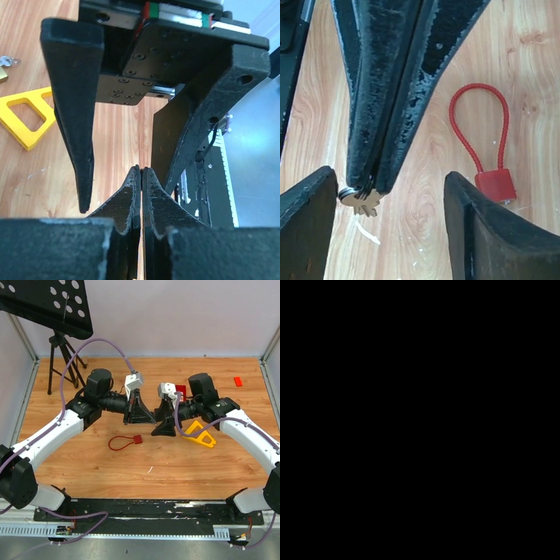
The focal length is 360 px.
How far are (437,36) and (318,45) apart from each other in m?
0.407

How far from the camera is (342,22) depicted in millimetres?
113

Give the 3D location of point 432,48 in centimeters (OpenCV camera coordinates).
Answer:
(0.3, -2.1, 8.0)

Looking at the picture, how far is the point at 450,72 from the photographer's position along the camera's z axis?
16.36 inches

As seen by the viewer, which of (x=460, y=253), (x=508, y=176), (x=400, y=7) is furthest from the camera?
(x=508, y=176)

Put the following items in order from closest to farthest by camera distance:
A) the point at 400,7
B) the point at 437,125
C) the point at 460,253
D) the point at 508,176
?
the point at 400,7, the point at 460,253, the point at 508,176, the point at 437,125

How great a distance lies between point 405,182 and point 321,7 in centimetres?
27.4

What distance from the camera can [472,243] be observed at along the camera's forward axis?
8.0cm

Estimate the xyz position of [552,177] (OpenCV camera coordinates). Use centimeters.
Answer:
(13.2, 3.7, 36.1)

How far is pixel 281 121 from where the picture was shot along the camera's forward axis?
414 mm

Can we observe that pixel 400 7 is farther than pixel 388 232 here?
No

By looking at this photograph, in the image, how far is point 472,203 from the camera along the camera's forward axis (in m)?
0.101

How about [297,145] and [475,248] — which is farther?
[297,145]

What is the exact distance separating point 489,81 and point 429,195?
147 millimetres

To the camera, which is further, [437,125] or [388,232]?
[437,125]

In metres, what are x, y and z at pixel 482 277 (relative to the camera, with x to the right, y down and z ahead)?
(0.012, 0.027, 0.071)

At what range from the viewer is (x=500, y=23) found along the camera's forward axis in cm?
43.4

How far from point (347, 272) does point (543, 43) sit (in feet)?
1.091

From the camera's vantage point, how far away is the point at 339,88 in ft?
1.388

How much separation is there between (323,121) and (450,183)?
310mm

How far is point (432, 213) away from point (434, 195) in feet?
0.061

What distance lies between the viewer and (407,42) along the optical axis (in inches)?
3.11

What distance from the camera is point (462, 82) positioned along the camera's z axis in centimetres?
40.9
